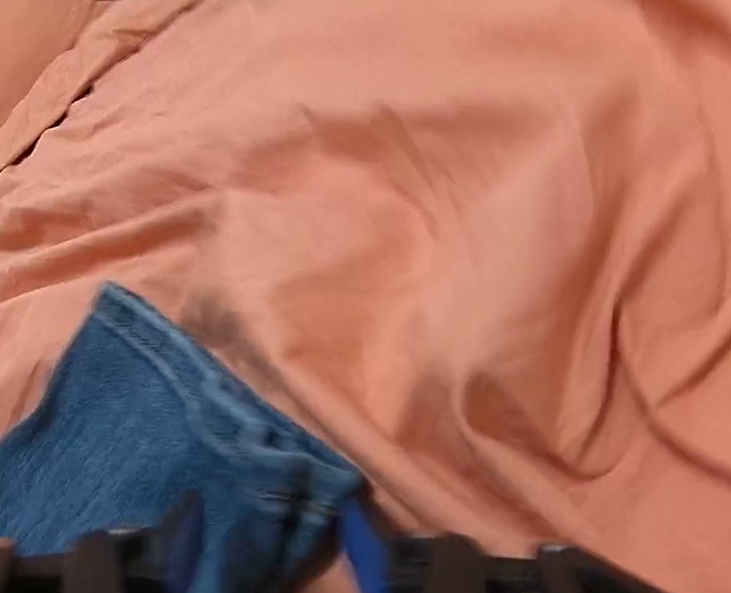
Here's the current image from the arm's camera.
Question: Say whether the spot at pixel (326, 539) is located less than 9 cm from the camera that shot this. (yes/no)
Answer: no

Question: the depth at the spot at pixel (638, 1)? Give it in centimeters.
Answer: ~21.6 cm

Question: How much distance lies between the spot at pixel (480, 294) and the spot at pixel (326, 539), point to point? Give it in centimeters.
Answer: ~7.5 cm

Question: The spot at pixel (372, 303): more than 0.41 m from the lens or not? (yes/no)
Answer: no

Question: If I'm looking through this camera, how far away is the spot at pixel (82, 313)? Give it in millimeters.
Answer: ~280 mm

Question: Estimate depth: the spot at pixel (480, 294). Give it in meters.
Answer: ~0.138 m

